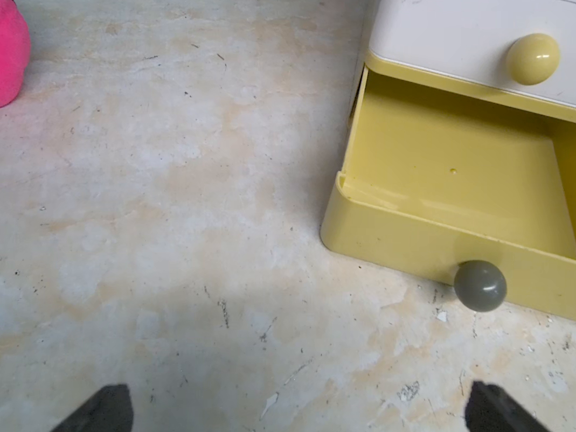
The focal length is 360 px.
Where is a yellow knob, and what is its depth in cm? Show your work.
Position in the image: (533, 57)
Edge pixels: (526, 35), (541, 81)
Apparent span = √((541 - 526)² + (81 - 35)²) = 48 px
Real span ≈ 2.8 cm
Depth = focal length × real span / apparent span = 360 × 2.8 / 48 = 21.0 cm
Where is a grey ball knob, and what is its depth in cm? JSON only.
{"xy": [479, 282], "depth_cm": 21.0}
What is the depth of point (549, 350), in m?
0.24
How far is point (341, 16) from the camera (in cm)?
44.4
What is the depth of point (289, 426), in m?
0.19
